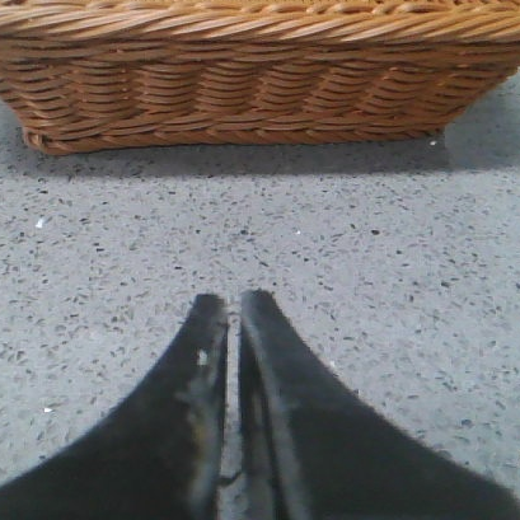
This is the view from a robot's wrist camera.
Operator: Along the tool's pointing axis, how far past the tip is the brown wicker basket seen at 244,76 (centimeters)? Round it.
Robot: 12 centimeters ahead.
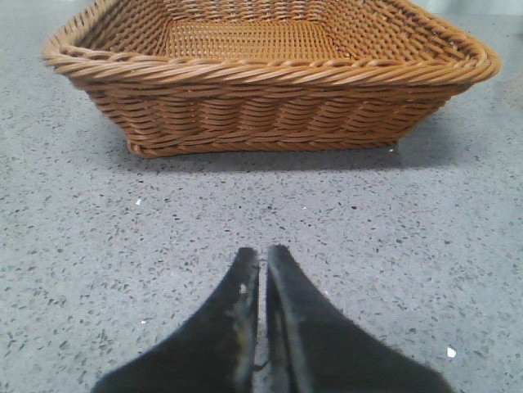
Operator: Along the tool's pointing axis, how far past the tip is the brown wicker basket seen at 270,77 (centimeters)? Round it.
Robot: 10 centimeters ahead.
